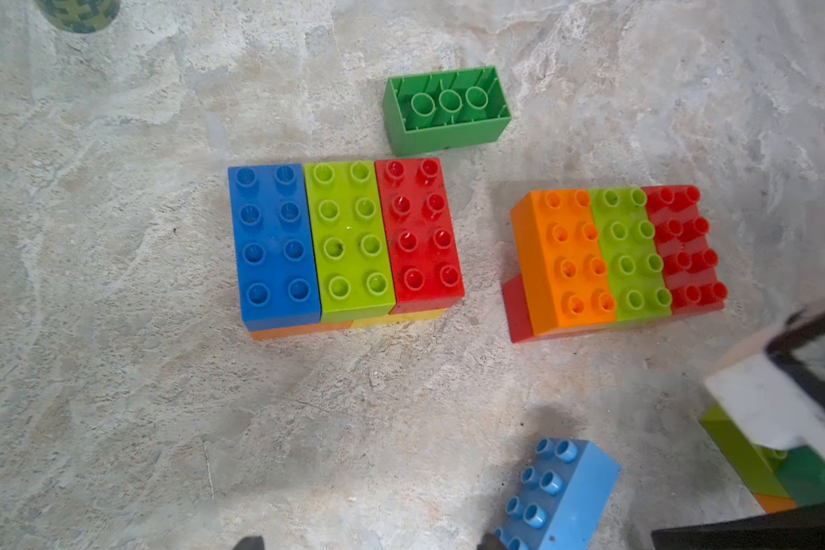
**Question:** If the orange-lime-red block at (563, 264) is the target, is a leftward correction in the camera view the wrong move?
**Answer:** Yes

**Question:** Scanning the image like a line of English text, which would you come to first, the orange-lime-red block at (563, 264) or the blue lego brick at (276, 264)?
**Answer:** The blue lego brick

